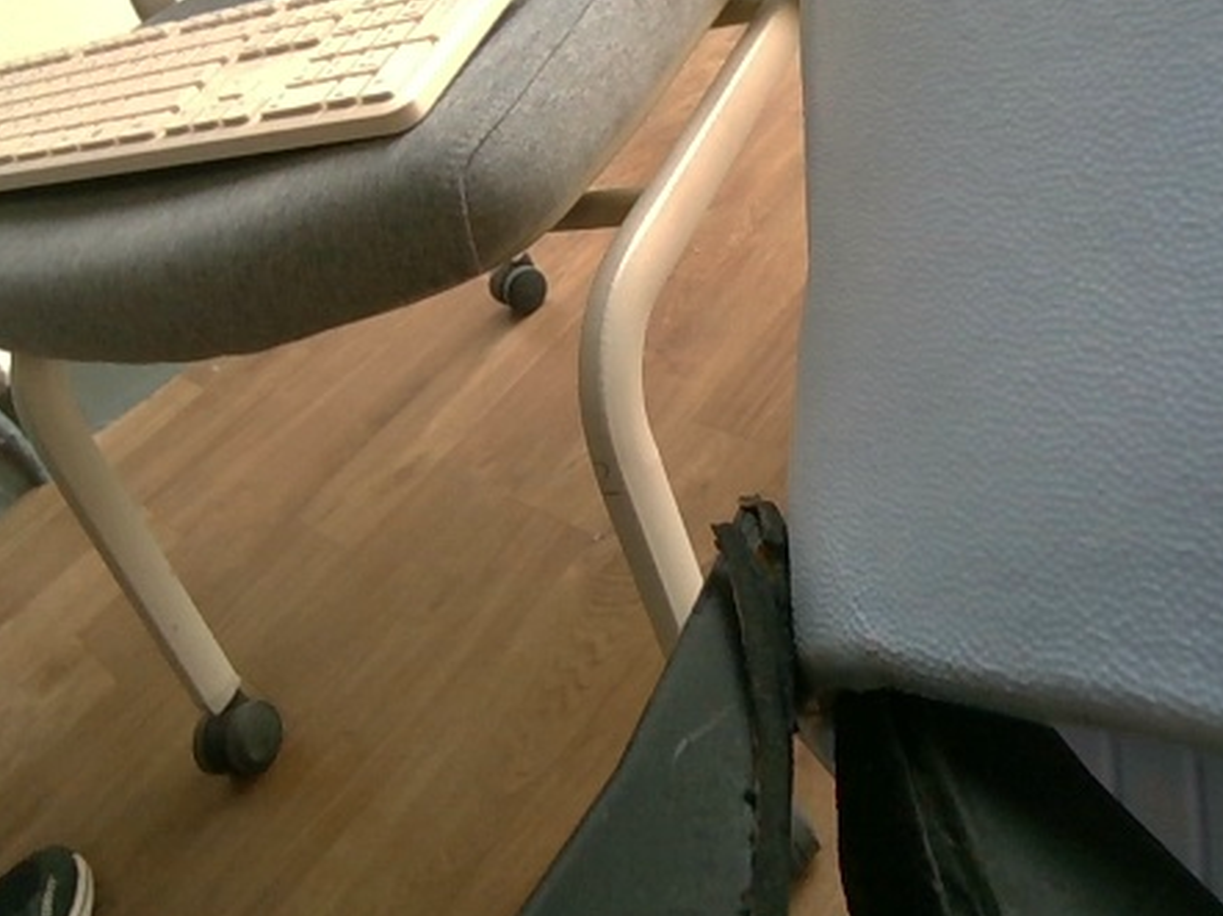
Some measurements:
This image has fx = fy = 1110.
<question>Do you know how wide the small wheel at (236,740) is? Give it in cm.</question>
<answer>6.3</answer>
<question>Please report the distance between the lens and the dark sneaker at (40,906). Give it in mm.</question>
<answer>745</answer>
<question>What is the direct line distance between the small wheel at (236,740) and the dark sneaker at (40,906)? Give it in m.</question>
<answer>0.153</answer>
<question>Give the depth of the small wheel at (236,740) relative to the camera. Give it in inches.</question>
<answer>32.1</answer>
